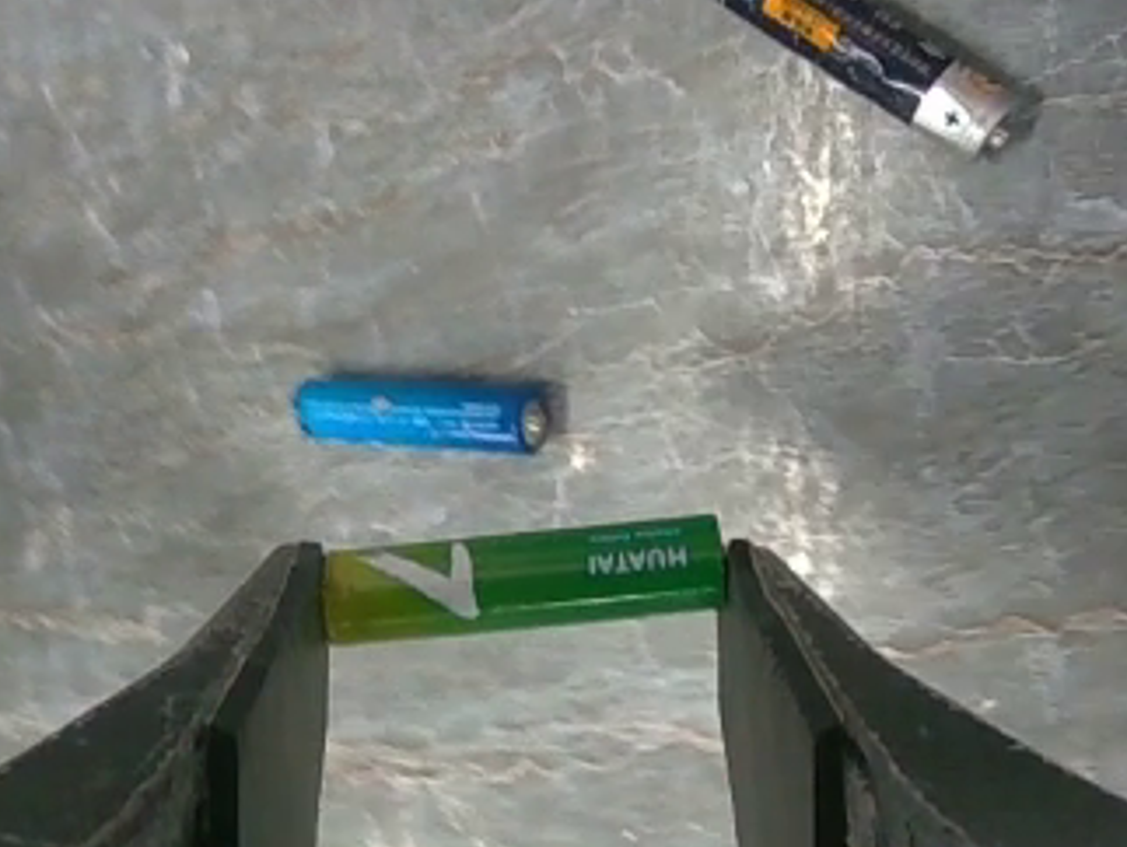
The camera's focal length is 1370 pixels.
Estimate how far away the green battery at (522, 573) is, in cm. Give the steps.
Real size ~ 1.0 cm
Opposite edges: (518, 532), (528, 626)
Apparent size = sqrt((528 - 518)**2 + (626 - 532)**2) = 95 px
Distance = focal length * real size / apparent size = 1370 * 1.0 / 95 = 14.4 cm
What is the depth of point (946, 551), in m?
0.182
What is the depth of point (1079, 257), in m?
0.166
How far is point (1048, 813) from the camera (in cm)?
8.1
